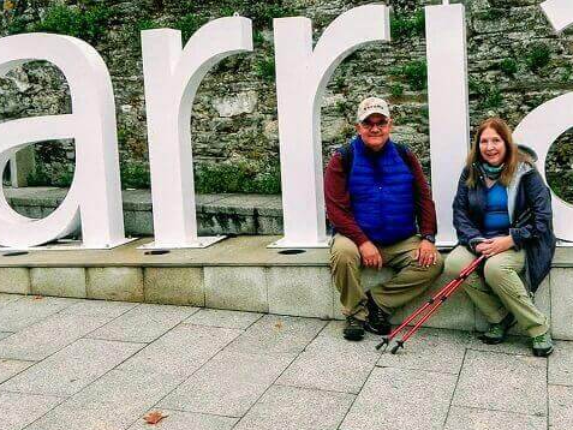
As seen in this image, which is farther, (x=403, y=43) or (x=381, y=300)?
(x=403, y=43)

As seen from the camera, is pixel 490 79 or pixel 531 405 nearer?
pixel 531 405

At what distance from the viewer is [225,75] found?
7680 mm

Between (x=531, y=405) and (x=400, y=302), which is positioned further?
(x=400, y=302)

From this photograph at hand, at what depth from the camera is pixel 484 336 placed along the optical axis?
15.9 feet

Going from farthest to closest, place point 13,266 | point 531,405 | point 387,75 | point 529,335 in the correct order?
1. point 387,75
2. point 13,266
3. point 529,335
4. point 531,405

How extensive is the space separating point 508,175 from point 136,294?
2799mm

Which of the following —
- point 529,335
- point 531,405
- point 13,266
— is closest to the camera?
point 531,405

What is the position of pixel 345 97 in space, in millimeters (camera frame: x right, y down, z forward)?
(562, -1115, 7360)

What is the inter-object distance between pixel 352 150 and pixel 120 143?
3845mm

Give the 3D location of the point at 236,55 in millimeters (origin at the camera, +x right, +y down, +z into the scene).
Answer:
(-498, -1584, 7703)

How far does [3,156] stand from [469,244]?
3843 mm

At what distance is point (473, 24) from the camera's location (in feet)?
22.3

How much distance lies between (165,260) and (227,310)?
0.62m

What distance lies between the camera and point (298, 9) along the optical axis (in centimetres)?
738

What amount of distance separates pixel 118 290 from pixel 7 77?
383cm

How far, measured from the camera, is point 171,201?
6.10 metres

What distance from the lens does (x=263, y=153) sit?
764 cm

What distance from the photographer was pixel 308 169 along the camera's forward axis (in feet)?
18.4

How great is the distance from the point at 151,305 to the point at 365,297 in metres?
1.67

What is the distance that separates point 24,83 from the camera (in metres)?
8.50

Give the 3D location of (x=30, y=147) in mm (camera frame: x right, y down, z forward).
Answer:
(-2788, -751, 8635)

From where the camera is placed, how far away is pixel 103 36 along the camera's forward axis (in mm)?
8111
